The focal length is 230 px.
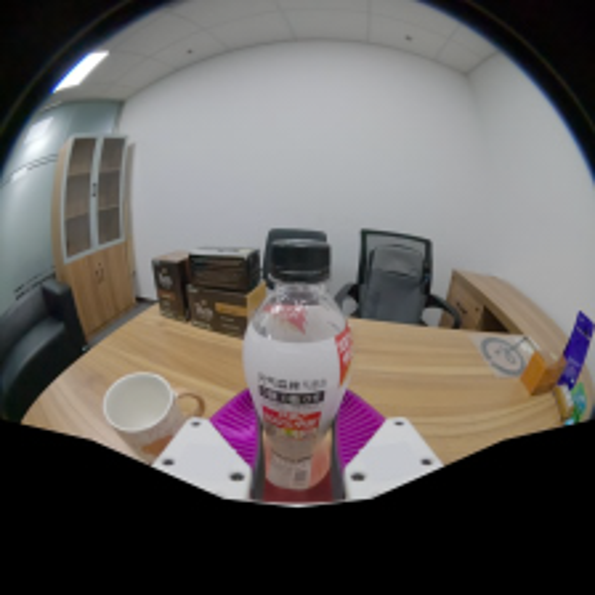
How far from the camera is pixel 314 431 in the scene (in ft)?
0.355

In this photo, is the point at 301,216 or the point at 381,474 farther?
the point at 301,216

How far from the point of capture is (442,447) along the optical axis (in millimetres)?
217

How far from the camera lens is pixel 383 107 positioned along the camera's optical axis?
1.136 m

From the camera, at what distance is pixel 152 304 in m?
2.144

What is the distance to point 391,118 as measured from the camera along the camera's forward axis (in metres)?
1.160

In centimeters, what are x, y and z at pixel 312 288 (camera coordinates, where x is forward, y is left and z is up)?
(9.6, -0.6, 0.4)

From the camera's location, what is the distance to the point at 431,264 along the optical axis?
111.2cm

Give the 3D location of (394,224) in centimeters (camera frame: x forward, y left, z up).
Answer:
(145.9, -66.8, 50.1)

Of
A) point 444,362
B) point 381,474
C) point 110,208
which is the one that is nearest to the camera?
point 381,474

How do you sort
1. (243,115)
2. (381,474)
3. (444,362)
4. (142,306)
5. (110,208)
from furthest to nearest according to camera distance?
(142,306)
(110,208)
(243,115)
(444,362)
(381,474)

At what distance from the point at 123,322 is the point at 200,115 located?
6.654 ft

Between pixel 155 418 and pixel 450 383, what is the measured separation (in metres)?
0.476

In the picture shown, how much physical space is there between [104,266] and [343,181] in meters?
2.211

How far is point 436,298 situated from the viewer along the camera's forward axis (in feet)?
3.509

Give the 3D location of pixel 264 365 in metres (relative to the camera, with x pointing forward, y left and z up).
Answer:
(0.092, 0.014, -0.028)

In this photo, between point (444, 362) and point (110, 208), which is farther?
point (110, 208)

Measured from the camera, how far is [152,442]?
155 mm

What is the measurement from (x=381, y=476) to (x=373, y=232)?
1280 mm

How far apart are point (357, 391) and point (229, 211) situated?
5.442ft

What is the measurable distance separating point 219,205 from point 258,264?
1.446 m

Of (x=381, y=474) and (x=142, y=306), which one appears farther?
(x=142, y=306)

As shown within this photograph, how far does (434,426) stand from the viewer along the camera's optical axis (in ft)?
0.837
